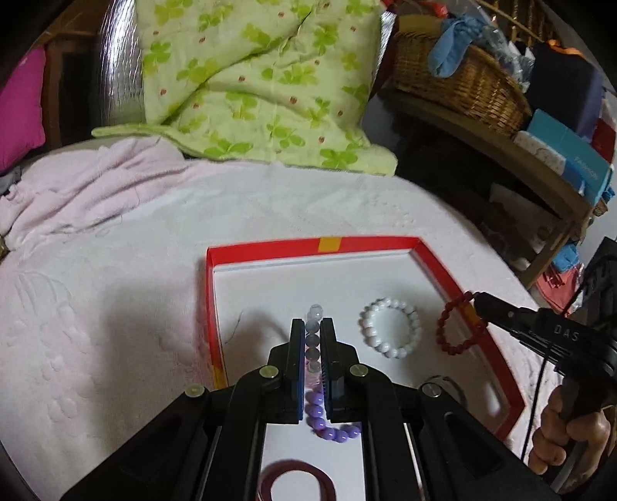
Prompt: Check the photo: how much farther is the surface at [329, 197] than the surface at [284, 418], in centimetres? Leave out the unit.
Response: 33.4

Prompt: Is the surface at [449, 102] in front of the surface at [260, 257], as seen from the camera?
Response: no

Prompt: Given the surface at [373, 390] and the surface at [152, 384], return the one closer to the camera.
Response: surface at [373, 390]

Prompt: What distance is the surface at [202, 452] from the camera at, in centimetres? Leave out the unit.
Response: 4.2

Prompt: dist the surface at [152, 384] to the surface at [449, 102], in centimetres? Leave out the unit.
Response: 76.9

